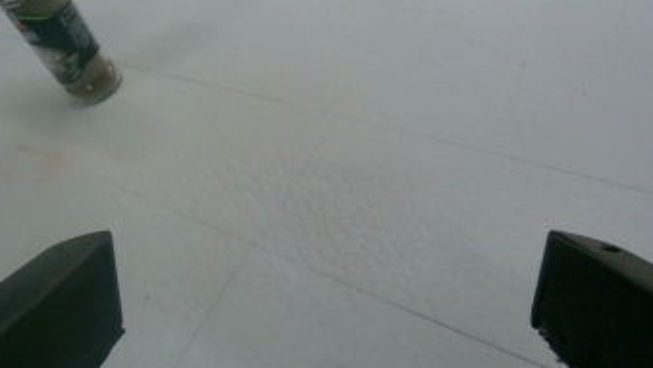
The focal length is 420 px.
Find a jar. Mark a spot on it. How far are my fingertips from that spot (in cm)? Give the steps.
Where the fingertips would meet: pixel (319, 243), depth ≈ 11.2 cm
Jar: pixel (39, 8), depth ≈ 24.0 cm
Forward = object depth - fingertip depth = 24.0 - 11.2 = 12.8 cm
Right of the fingertips ≈ -15.2 cm
Down from the fingertips ≈ -12.8 cm
Total distance = √(forward² + right² + down²) = √(12.8² + (-15.2)² + (-12.8)²) = 23.6 cm
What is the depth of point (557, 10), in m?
0.258
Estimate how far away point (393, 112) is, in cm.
23.4
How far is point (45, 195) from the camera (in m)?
0.248
